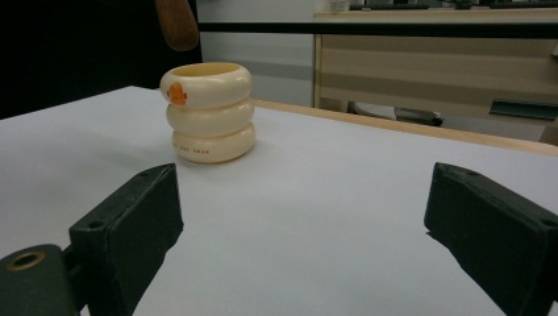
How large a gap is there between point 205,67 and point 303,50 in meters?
1.234

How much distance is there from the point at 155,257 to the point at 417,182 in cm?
27.1

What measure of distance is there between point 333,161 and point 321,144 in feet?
0.157

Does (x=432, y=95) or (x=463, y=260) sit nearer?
(x=463, y=260)

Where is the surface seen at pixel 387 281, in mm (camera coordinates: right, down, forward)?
(72, 81, 187)

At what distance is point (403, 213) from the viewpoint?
0.244m

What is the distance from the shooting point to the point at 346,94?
1509 millimetres

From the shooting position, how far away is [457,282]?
18.3 centimetres

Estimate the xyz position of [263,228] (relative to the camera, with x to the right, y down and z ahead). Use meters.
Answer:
(-0.012, 0.058, 0.235)

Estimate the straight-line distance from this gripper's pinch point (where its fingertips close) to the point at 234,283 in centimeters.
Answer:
11.4

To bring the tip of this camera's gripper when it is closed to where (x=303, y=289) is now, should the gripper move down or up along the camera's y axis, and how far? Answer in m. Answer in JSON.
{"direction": "down", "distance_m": 0.078}

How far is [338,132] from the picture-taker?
0.407 m

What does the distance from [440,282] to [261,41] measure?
157.3 cm

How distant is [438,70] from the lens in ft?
4.075

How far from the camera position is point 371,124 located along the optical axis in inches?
19.33

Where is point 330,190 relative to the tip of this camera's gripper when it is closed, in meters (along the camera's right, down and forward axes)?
(0.042, 0.025, 0.168)

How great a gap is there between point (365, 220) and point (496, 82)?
128.2 cm

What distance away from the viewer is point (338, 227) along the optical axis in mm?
233

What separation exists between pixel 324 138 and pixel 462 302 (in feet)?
0.815

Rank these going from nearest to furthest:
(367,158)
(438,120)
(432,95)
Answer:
(367,158) < (432,95) < (438,120)

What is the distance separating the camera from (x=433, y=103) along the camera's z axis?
1321mm

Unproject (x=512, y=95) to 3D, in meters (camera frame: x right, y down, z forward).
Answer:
(0.951, -0.253, 1.153)

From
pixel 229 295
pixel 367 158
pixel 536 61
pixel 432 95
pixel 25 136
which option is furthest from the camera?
pixel 432 95

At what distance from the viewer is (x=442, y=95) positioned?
50.54 inches

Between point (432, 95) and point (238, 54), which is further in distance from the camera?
point (238, 54)

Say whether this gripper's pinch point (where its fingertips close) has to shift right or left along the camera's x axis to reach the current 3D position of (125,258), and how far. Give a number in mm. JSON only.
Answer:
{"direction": "left", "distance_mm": 44}

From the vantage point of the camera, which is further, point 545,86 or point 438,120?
point 438,120
